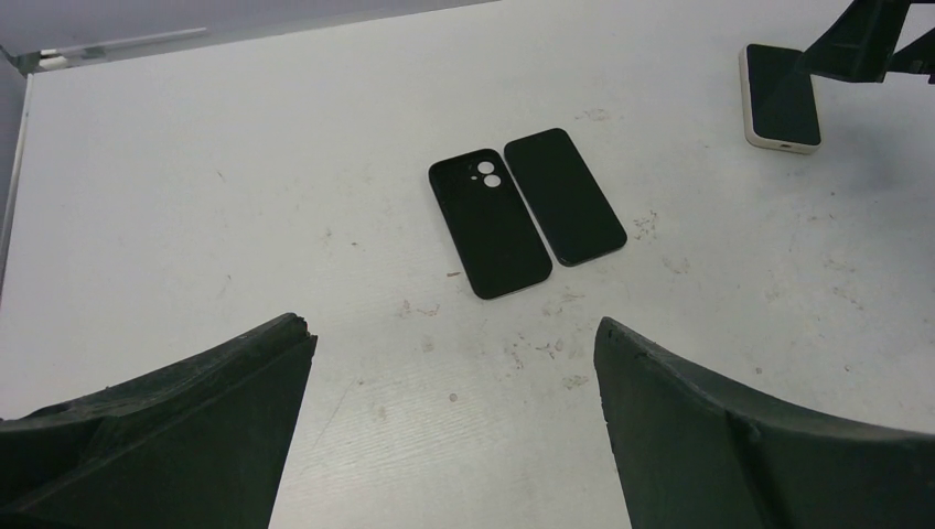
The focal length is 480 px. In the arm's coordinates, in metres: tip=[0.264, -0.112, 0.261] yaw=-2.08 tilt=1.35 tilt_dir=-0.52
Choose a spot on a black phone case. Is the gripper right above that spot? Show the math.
Black phone case: at (497, 243)
Spot straight below the gripper: (448, 436)
Offset right in the picture ≈ 0.042 m
Offset up in the picture ≈ 0.171 m
Picture right, in the arm's axes = (cos(yaw), sin(yaw)) = (cos(-2.08), sin(-2.08)) = (-0.487, -0.873)
Picture up, in the arm's axes = (-sin(yaw), cos(yaw)) = (0.873, -0.487)
Move = offset right * picture right + offset up * picture up = 0.042 * (-0.487, -0.873) + 0.171 * (0.873, -0.487) = (0.129, -0.120) m
New position = tip + move = (0.264, -0.112) + (0.129, -0.120) = (0.393, -0.232) m
Distance to move = sqrt(0.129^2 + (-0.120)^2) = 0.176 m
Lined up (within 0.02 m)? 0.176 >= 0.02, so no
